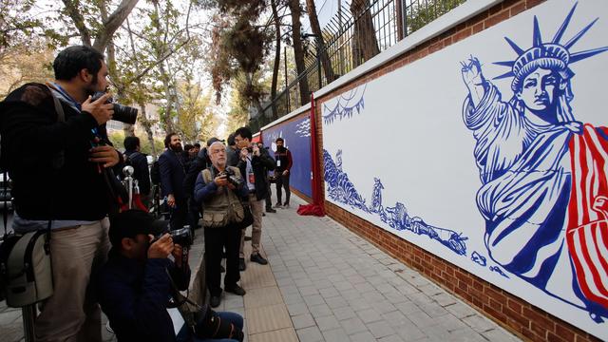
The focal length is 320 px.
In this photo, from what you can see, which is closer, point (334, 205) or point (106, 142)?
point (106, 142)

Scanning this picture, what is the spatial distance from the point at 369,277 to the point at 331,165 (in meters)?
3.28

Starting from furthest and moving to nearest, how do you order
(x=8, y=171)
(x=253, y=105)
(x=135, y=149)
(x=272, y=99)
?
(x=253, y=105) > (x=272, y=99) > (x=135, y=149) > (x=8, y=171)

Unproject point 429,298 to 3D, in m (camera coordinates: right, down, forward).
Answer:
(1.30, 1.32, 3.32)

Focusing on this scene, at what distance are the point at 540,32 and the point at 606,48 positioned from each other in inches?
18.0

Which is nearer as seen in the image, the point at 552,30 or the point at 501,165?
the point at 552,30

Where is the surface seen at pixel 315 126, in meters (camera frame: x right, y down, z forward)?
(0.29, -1.06, 7.69)

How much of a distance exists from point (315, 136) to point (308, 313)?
196 inches

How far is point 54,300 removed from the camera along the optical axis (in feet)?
5.04

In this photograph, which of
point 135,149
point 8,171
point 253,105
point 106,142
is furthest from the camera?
point 253,105

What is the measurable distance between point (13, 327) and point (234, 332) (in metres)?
2.24

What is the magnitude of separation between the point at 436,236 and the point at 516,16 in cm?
215

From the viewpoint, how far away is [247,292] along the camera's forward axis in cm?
376

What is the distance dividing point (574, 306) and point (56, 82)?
344cm

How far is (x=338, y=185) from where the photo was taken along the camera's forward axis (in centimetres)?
645

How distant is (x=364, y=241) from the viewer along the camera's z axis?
5316 millimetres

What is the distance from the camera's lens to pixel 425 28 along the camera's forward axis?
3.47 m

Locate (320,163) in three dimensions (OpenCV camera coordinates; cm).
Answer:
(39, -17, 760)

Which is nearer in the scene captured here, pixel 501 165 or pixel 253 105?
pixel 501 165

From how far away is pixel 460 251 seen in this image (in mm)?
3141

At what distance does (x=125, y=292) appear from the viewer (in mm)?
1614

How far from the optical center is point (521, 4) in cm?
238

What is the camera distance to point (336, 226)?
21.2 ft
